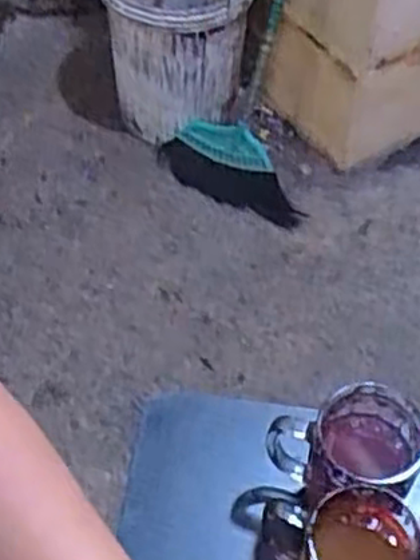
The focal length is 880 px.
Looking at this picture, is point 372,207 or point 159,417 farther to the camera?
point 372,207

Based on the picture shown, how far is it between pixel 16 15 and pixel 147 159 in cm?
49.5

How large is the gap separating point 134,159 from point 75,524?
139.1cm

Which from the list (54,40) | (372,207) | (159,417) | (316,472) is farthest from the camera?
(54,40)

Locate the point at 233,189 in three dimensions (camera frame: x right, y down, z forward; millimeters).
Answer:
(46, -179, 1729)

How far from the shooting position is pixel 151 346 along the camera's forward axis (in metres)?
1.52

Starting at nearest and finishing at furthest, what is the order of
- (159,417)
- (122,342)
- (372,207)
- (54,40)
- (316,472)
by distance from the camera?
1. (316,472)
2. (159,417)
3. (122,342)
4. (372,207)
5. (54,40)

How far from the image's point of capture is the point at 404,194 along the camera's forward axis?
68.16 inches

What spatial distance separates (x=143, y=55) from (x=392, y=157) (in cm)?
56.7

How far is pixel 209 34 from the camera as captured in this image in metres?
1.52

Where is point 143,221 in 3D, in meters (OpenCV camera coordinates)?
(-0.126, -0.112, 1.676)

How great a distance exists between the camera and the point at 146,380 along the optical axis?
59.70 inches

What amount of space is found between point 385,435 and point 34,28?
155.1 centimetres

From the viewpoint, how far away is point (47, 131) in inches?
70.92

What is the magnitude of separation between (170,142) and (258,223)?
0.789 ft

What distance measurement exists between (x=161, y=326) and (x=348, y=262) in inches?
15.02

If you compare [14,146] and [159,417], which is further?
[14,146]

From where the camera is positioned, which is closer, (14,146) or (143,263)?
(143,263)

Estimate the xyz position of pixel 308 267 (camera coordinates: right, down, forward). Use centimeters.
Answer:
(18.5, -2.3, 164.7)

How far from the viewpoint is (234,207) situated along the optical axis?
1715mm

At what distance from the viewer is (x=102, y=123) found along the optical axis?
1778 mm

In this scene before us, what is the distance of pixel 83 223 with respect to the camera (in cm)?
167.4

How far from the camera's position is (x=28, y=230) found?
1.65 m
